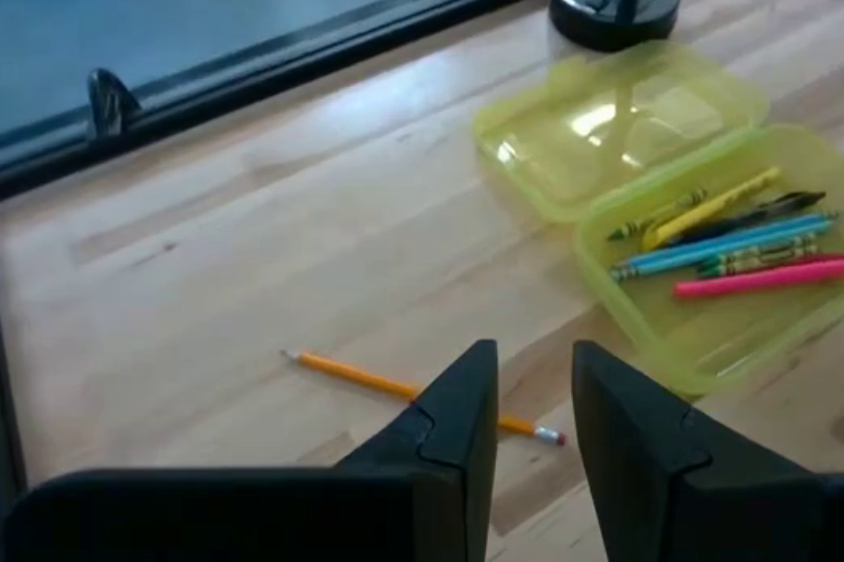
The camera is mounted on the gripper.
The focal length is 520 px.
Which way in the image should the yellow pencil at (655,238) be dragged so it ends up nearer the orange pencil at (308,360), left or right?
Left.
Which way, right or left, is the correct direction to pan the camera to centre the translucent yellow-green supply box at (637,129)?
Right.
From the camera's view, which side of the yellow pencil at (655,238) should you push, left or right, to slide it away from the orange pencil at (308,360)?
Left.
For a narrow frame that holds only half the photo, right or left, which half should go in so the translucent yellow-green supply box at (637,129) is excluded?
Left.
